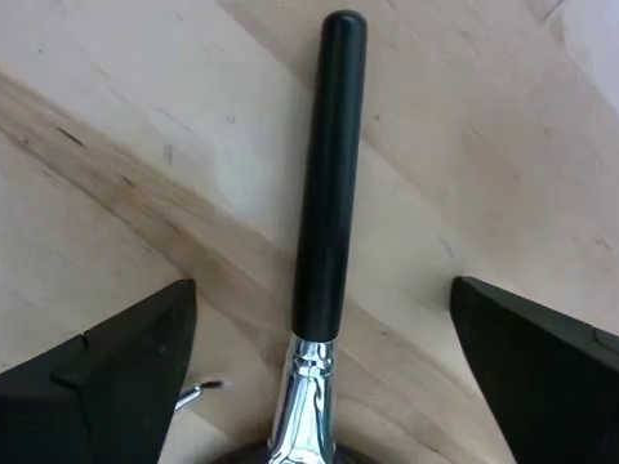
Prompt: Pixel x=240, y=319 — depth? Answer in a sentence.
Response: The scene depth at pixel x=240, y=319 is 11.6 cm.

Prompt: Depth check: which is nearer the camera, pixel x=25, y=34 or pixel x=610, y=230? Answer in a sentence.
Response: From the camera's viewpoint, the closer of pixel x=25, y=34 and pixel x=610, y=230 is pixel x=25, y=34.

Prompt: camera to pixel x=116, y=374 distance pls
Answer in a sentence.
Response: The camera sees pixel x=116, y=374 at a depth of 6.7 cm.

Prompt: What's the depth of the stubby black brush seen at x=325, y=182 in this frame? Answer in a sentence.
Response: The stubby black brush seen at x=325, y=182 has a depth from the camera of 9.9 cm.

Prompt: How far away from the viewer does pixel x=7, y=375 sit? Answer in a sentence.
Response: From the lens, pixel x=7, y=375 is about 6.0 cm away.

